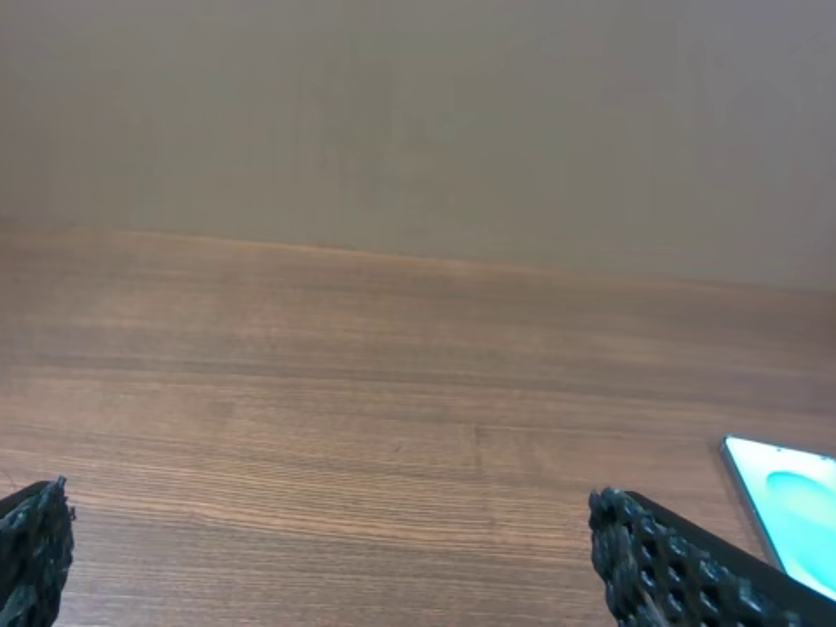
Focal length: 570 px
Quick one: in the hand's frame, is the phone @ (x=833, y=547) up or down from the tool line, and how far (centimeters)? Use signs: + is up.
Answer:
-18
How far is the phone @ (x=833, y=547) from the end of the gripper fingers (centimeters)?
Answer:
36
